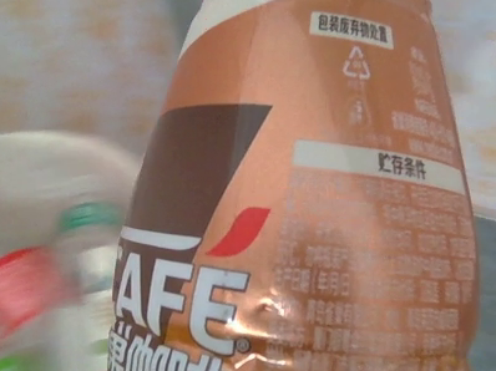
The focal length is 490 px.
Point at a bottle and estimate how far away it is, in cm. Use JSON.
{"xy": [293, 334], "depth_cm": 5.6}
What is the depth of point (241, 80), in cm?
6.6
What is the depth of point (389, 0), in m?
0.071
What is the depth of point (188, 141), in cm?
6.7
